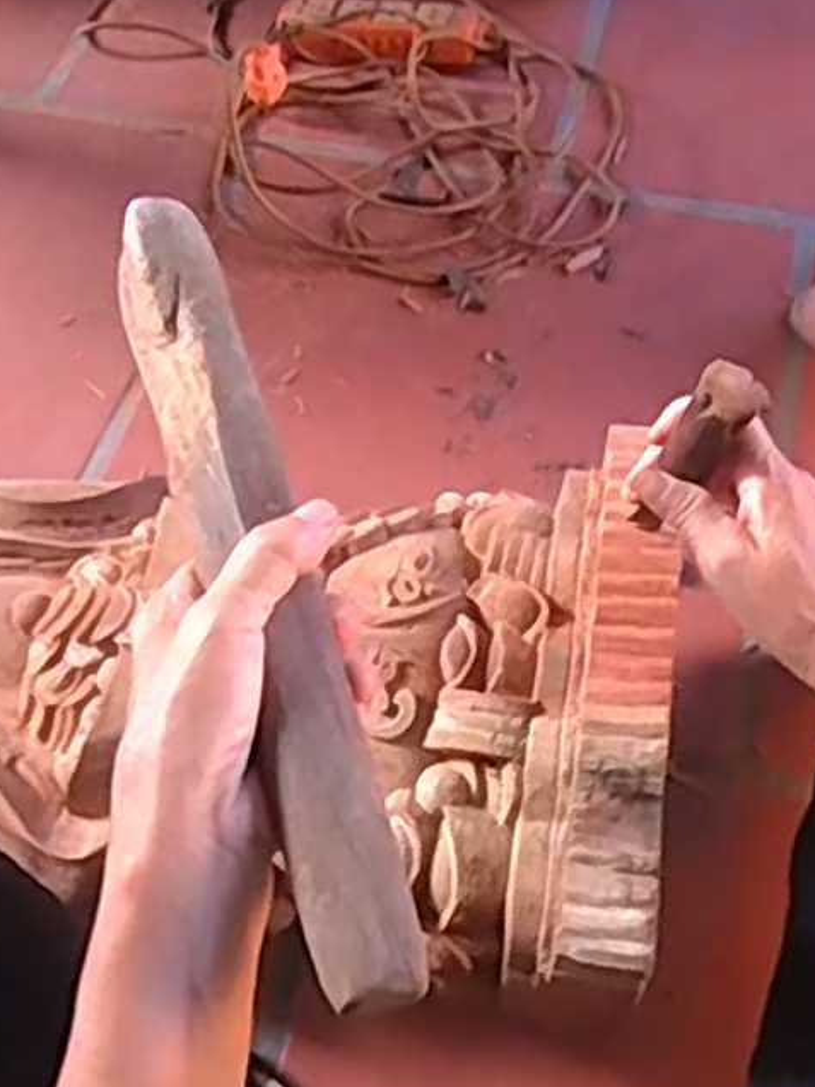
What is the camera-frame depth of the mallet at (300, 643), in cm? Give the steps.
Edge pixels: (143, 195), (389, 1009)
True size parallel to the image plane: about 30.0 cm
Size in the image = sqrt((389 - 143)^2 + (1009 - 195)^2) = 850 px
Focal length: about 1160 px
Depth = focal length * true size / size in the image = 1160 * 30.0 / 850 = 40.9 cm
